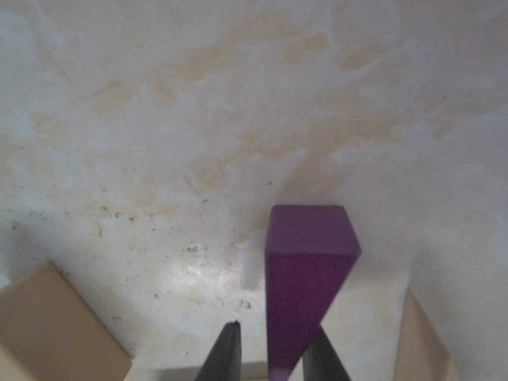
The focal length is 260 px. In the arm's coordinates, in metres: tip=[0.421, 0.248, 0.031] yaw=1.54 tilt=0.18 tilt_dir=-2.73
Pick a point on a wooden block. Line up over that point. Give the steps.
Wooden block: at (31, 338)
Spot straight below the gripper: (276, 320)
Offset right in the picture ≈ -0.091 m
Offset up in the picture ≈ -0.008 m
Picture right, in the arm's axes = (cos(yaw), sin(yaw)) = (cos(1.54), sin(1.54)) = (0.031, 1.000)
Picture up, in the arm's axes = (-sin(yaw), cos(yaw)) = (-1.000, 0.031)
Move = offset right × picture right + offset up × picture up = -0.091 × (0.031, 1.000) + (-0.008) × (-1.000, 0.031) = (0.005, -0.091) m
New position = tip + move = (0.421, 0.248) + (0.005, -0.091) = (0.426, 0.157) m
Distance to move = √(0.005² + (-0.091)²) = 0.091 m
Lined up to begin with (within 0.02 m)? 0.091 ≥ 0.02, so no
